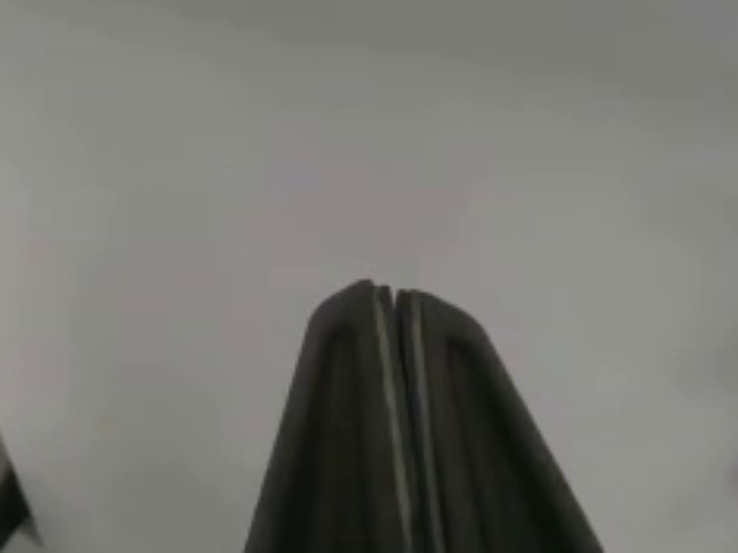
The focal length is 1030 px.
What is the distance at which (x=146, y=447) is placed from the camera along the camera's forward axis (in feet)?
1.50

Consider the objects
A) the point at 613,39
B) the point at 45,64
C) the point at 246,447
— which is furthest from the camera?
the point at 246,447

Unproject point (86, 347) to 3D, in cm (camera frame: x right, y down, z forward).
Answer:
(-11.8, 3.0, 41.9)

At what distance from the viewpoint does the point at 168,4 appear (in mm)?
286

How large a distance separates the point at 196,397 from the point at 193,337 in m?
0.04

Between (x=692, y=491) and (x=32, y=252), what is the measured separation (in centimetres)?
25.6

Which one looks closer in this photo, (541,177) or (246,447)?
(541,177)

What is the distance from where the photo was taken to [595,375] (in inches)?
12.98

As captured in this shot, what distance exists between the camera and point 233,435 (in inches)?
16.74

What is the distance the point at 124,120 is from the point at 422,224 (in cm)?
10.0

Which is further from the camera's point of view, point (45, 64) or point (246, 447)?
point (246, 447)

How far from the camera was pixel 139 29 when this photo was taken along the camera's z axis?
29.6 centimetres

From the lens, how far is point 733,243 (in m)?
0.28

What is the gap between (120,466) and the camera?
47.8 cm

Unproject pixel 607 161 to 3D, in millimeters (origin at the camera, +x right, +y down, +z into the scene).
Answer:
(62, -29, 274)

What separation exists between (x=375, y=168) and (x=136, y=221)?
98 mm

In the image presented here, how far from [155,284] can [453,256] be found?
0.12 metres

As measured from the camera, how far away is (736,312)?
0.29 m

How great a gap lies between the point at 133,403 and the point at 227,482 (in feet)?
0.18

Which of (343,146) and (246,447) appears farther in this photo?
(246,447)

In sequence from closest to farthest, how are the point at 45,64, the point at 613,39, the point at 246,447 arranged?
1. the point at 613,39
2. the point at 45,64
3. the point at 246,447

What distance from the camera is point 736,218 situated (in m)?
0.27

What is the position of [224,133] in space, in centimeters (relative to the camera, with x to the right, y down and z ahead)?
(-4.4, -4.3, 31.2)
